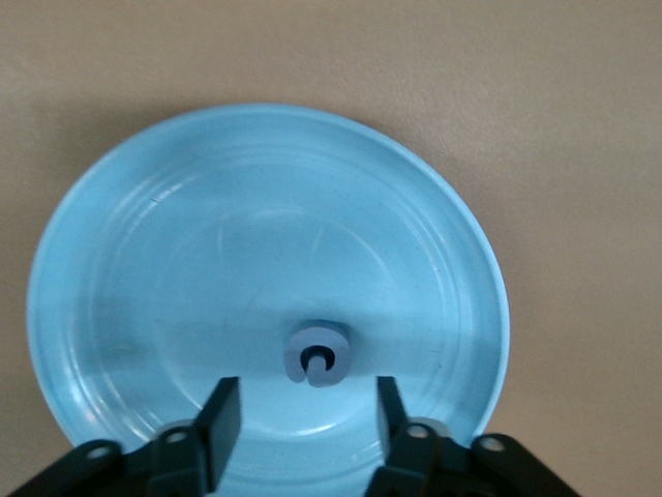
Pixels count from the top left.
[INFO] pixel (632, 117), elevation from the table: 0 centimeters
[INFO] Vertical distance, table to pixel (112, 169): 2 centimeters
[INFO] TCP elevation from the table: 3 centimeters
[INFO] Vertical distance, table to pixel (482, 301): 2 centimeters
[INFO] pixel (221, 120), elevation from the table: 2 centimeters
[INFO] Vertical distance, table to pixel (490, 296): 2 centimeters
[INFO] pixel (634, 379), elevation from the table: 0 centimeters
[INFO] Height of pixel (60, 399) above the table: 2 centimeters
